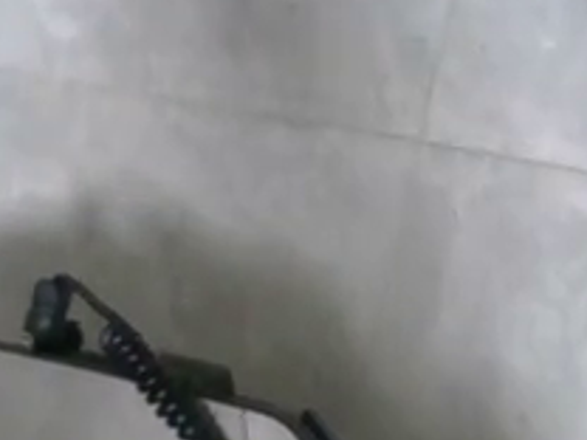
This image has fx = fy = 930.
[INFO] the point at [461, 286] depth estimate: 75 centimeters
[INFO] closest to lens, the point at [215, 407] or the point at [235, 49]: The point at [215, 407]
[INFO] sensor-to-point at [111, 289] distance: 81 centimeters
